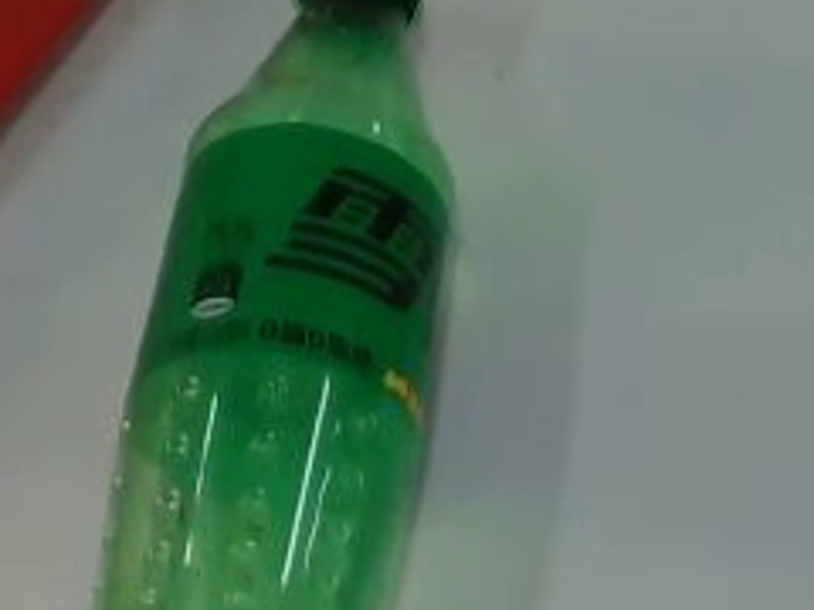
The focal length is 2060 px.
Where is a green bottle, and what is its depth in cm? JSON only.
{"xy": [269, 462], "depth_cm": 39.4}
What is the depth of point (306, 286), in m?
0.417
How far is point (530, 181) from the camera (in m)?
0.510
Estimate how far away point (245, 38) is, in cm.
54.4
